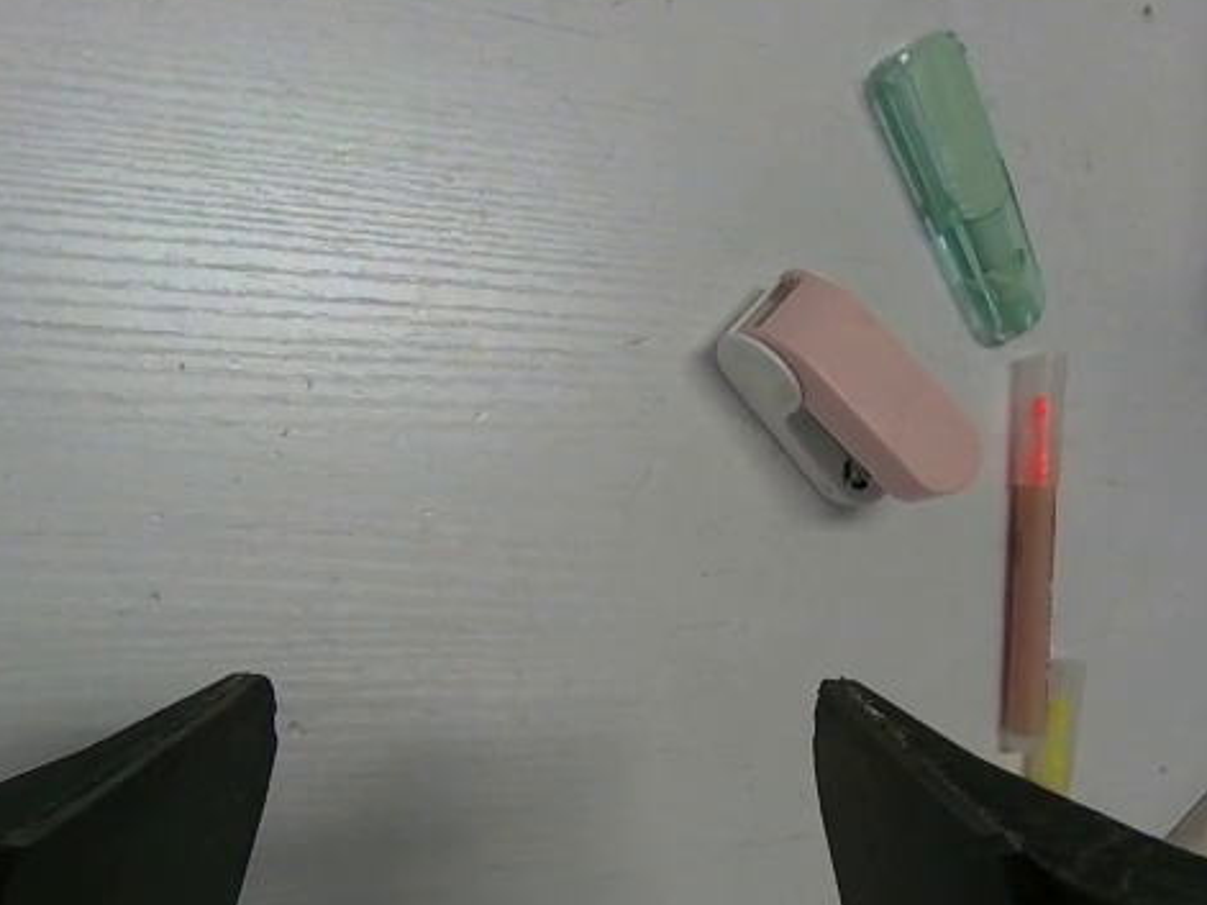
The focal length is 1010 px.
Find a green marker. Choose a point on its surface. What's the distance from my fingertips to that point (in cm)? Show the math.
Where the fingertips would meet: at (538, 700), depth: about 14.9 cm
Green marker: at (928, 103), depth: about 26.5 cm
Ahead = object depth - fingertip depth = 26.5 - 14.9 = 11.6 cm
Right of the fingertips: about 9.9 cm
Down from the fingertips: about -14.5 cm
Total distance = sqrt(ahead^2 + right^2 + down^2) = sqrt(11.6^2 + 9.9^2 + (-14.5)^2) = 21.0 cm
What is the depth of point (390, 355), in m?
0.23
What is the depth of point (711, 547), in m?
0.27
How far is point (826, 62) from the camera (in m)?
0.27
